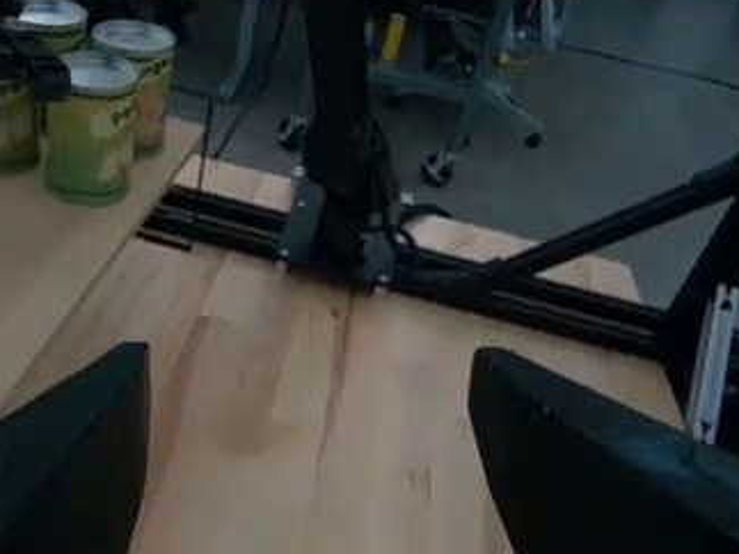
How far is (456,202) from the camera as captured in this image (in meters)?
2.83

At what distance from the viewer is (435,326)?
78.5cm

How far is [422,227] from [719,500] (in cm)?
86.4

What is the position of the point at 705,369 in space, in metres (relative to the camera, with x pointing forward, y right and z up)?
(0.767, 0.318, -0.088)

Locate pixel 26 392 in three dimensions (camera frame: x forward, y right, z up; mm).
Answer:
(576, -281, -95)

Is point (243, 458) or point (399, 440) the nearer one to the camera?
point (243, 458)

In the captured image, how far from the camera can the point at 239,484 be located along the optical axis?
56.2 cm

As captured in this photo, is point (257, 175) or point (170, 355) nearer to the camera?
point (170, 355)

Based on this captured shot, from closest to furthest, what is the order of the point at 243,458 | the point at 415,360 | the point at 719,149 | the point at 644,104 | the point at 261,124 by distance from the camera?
the point at 243,458
the point at 415,360
the point at 261,124
the point at 719,149
the point at 644,104

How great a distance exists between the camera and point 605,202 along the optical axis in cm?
310.1

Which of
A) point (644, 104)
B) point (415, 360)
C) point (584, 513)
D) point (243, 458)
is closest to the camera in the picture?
point (584, 513)

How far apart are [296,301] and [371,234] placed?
12.6 cm

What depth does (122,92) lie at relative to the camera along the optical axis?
1.673 feet

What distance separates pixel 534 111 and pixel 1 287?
354.9 centimetres

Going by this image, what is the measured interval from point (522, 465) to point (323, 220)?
2.308ft

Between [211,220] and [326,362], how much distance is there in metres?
0.23

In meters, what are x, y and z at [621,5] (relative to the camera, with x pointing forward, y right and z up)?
(5.617, 1.794, 1.967)

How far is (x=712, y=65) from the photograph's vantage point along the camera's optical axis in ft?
16.23

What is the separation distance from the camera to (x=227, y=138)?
2.78m

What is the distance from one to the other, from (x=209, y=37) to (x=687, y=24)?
11.797 feet

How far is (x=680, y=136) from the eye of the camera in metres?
3.92

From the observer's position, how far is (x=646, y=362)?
0.83m

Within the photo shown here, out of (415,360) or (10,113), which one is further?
(415,360)
